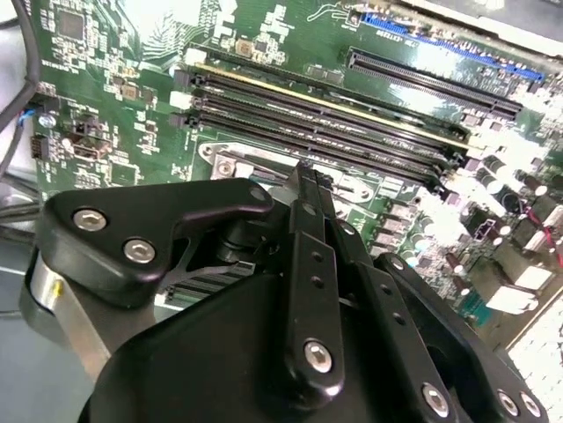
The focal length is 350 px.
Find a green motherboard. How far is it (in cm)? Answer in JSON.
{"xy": [401, 101], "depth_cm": 17.8}
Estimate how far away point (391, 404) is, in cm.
6.7
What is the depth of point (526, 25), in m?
0.10
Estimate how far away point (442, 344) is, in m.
0.10
